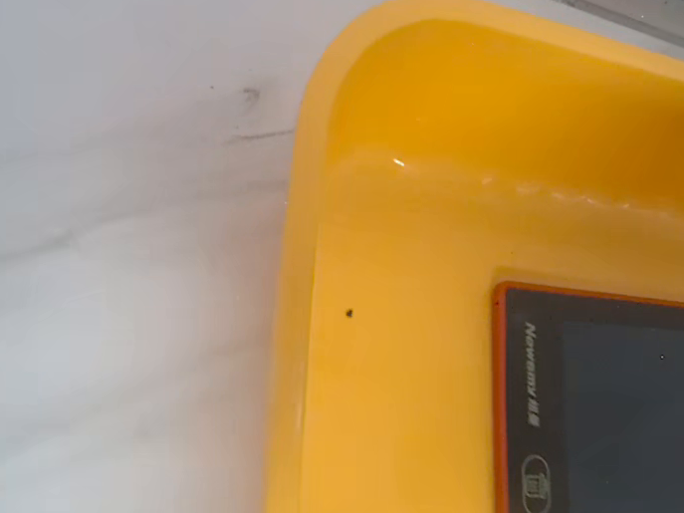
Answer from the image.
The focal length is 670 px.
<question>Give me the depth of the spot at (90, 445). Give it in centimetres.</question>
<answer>It's roughly 20.2 cm from the lens.</answer>
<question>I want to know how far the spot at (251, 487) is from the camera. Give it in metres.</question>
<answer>That's 0.214 m.</answer>
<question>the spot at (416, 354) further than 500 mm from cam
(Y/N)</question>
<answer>N</answer>
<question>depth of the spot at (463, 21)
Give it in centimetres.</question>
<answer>It's roughly 19.6 cm from the lens.</answer>
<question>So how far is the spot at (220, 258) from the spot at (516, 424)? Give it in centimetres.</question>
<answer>I get 11.8 cm.</answer>
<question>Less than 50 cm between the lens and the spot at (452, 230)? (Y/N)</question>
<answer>Y</answer>
